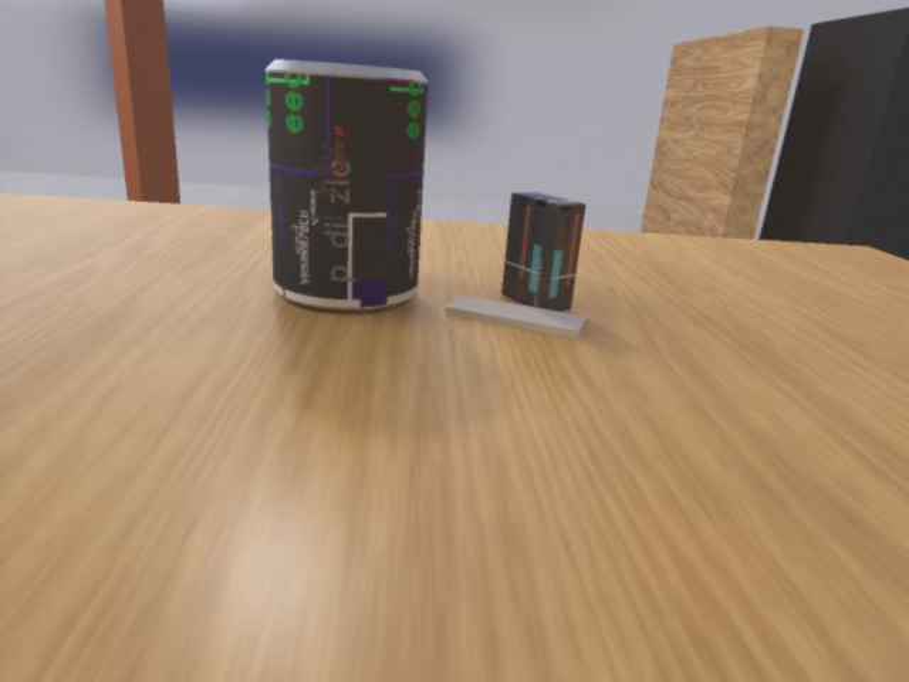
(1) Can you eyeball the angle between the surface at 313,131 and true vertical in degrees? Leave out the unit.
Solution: 0
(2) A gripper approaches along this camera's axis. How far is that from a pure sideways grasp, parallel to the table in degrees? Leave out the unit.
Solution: 21
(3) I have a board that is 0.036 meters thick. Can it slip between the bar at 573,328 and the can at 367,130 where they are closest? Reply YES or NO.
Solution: NO.
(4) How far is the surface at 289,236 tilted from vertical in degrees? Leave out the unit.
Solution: 0
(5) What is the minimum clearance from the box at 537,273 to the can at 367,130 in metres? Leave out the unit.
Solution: 0.047
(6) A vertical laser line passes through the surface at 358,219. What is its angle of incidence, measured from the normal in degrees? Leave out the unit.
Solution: 90
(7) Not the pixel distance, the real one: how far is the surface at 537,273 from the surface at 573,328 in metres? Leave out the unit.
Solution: 0.044
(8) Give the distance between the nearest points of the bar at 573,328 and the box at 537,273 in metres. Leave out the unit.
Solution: 0.004
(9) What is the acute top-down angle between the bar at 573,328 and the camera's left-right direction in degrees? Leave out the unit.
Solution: 20
